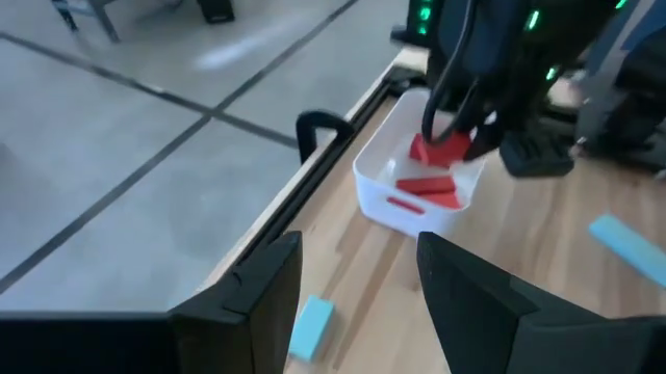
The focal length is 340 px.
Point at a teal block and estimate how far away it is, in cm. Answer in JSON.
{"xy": [641, 254], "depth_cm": 38.2}
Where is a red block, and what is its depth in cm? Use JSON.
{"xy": [438, 185], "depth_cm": 45.3}
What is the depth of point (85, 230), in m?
1.546
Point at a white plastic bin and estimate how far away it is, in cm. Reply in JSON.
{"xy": [391, 207], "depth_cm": 40.1}
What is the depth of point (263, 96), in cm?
220.2
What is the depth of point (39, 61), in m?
2.672
